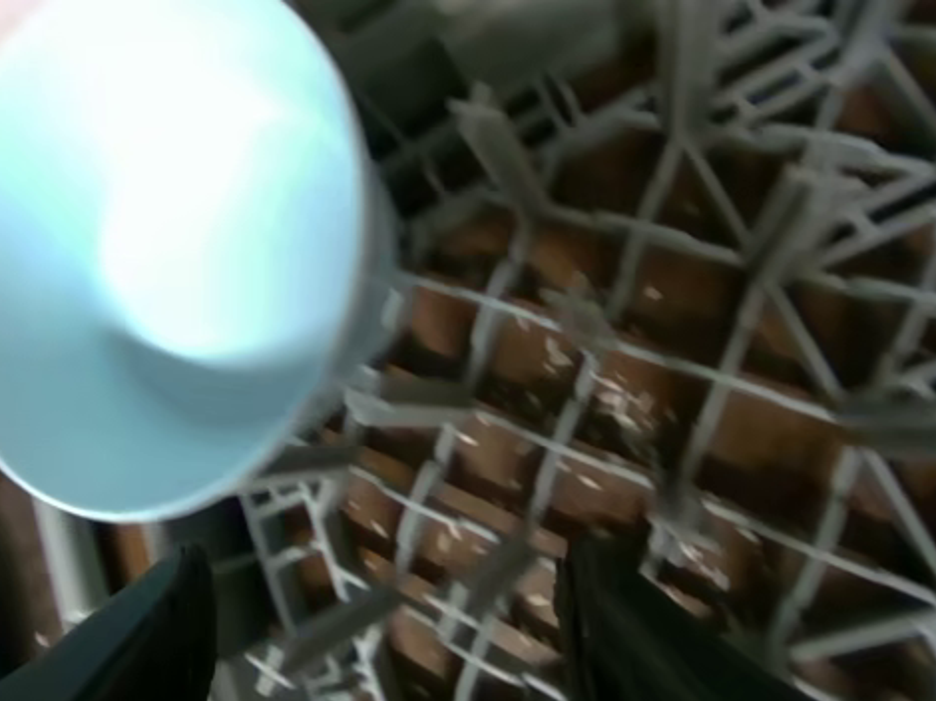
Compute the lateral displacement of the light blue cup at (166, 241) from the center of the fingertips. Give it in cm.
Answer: left by 6.2
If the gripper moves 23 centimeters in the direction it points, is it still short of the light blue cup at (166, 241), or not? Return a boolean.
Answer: False
